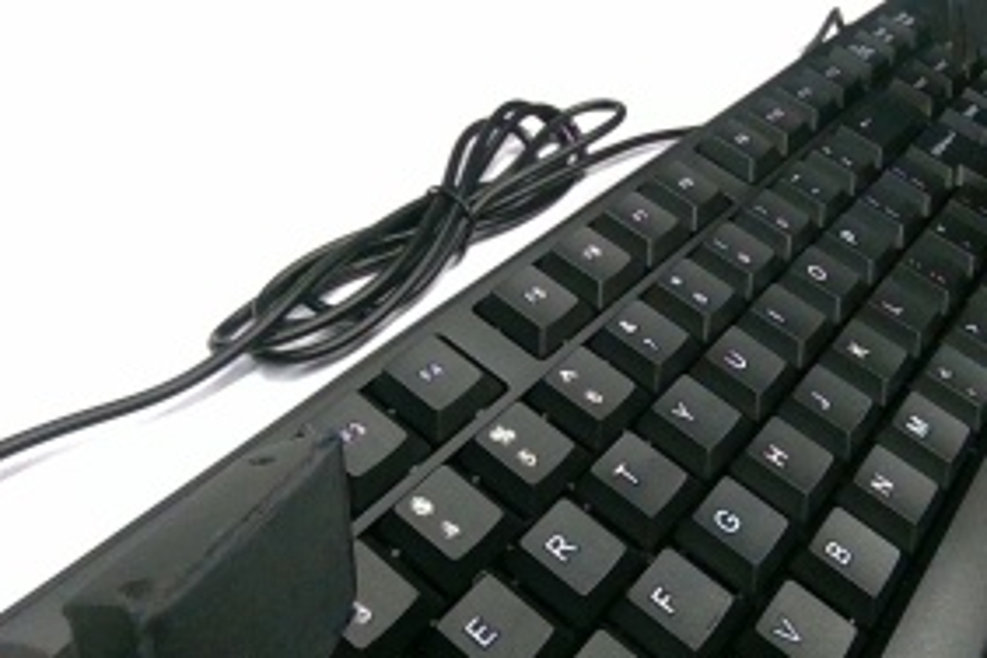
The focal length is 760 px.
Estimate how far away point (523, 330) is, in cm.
15.2
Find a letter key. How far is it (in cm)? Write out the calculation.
Location: (708, 439)
Edge pixels: (662, 400), (732, 453)
Apparent size = sqrt((732 - 662)^2 + (453 - 400)^2) = 88 px
True size ≈ 1.7 cm
Depth = focal length * true size / apparent size = 760 * 1.7 / 88 = 14.7 cm
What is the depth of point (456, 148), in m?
0.20
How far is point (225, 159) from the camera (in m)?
0.20
